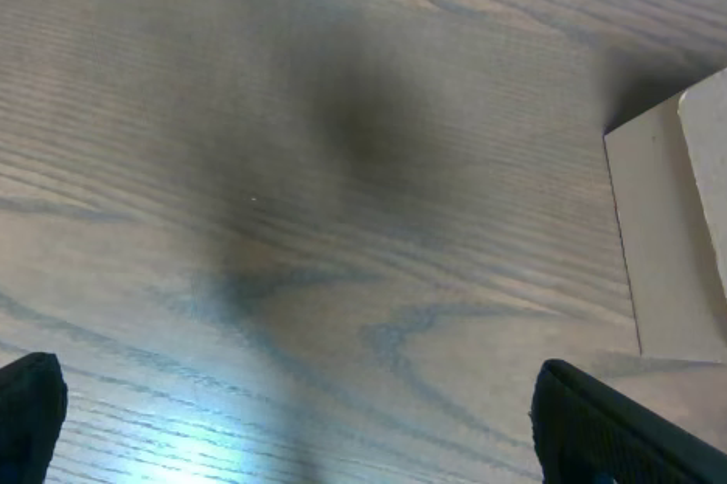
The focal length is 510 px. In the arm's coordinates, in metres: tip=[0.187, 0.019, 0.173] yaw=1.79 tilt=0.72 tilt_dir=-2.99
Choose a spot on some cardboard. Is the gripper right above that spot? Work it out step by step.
Cardboard: at (699, 152)
Going straight down, the gripper lands at: (273, 354)
Offset right in the image ~ 0.200 m
Offset up in the image ~ 0.095 m
Image right, in the arm's axes = (cos(yaw), sin(yaw)) = (cos(1.79), sin(1.79)) = (-0.217, 0.976)
Image up, in the arm's axes = (-sin(yaw), cos(yaw)) = (-0.976, -0.217)
Move = offset right * image right + offset up * image up = 0.200 * (-0.217, 0.976) + 0.095 * (-0.976, -0.217) = (-0.136, 0.175) m
Goal = tip + move = (0.187, 0.019) + (-0.136, 0.175) = (0.051, 0.194) m
Length of the move = sqrt((-0.136)**2 + 0.175**2) = 0.222 m
Lined up (within 0.02 m)? 0.222 >= 0.02, so no
